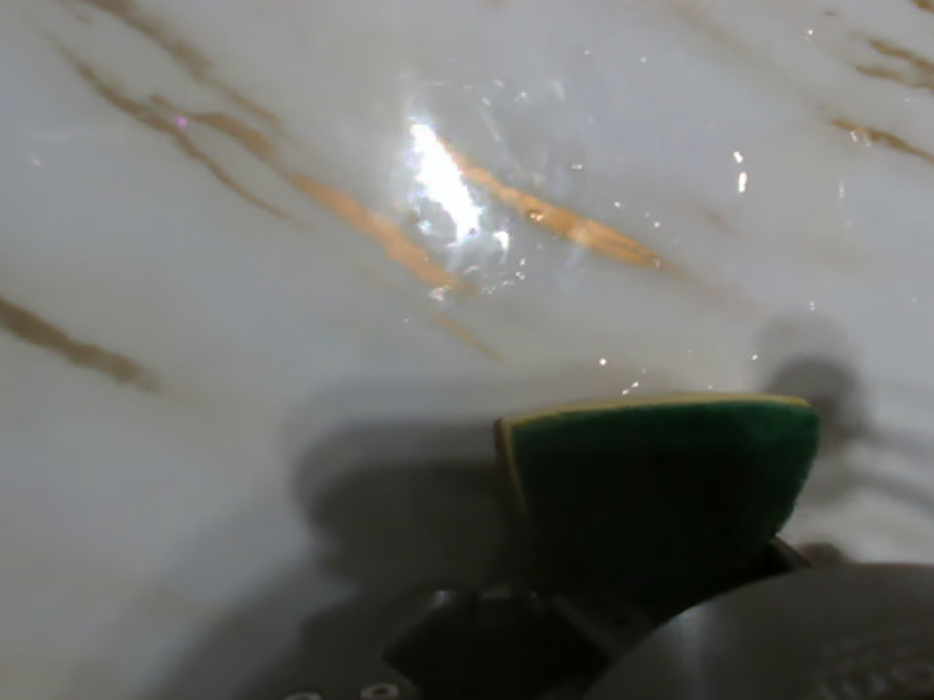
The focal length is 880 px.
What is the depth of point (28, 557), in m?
0.203
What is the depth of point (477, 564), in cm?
21.3
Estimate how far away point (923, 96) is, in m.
0.218
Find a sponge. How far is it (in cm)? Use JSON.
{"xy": [660, 477], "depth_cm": 15.5}
